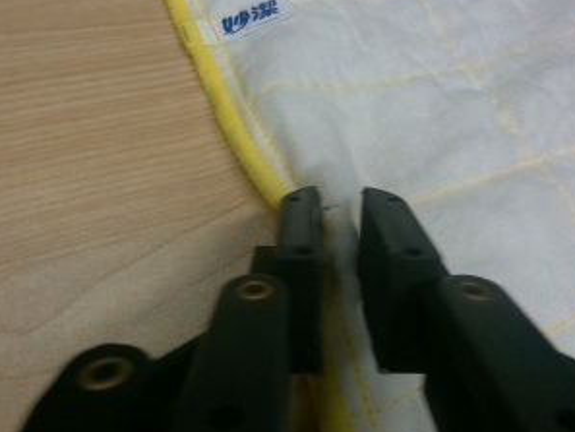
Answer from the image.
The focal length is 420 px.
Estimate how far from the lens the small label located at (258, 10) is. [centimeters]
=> 14.9 cm
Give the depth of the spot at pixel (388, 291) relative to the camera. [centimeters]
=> 7.4 cm
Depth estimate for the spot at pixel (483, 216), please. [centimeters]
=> 11.8 cm
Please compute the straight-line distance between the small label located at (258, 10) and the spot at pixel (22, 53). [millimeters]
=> 79 mm
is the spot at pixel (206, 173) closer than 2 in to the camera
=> no
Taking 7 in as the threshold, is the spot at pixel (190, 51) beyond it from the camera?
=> no
